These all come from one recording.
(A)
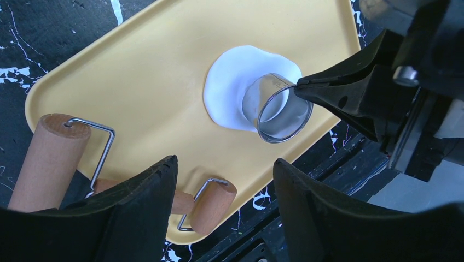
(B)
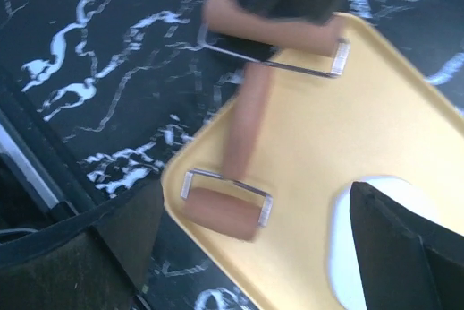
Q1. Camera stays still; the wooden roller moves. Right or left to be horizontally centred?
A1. Left

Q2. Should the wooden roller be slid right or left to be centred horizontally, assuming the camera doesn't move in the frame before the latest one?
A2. Right

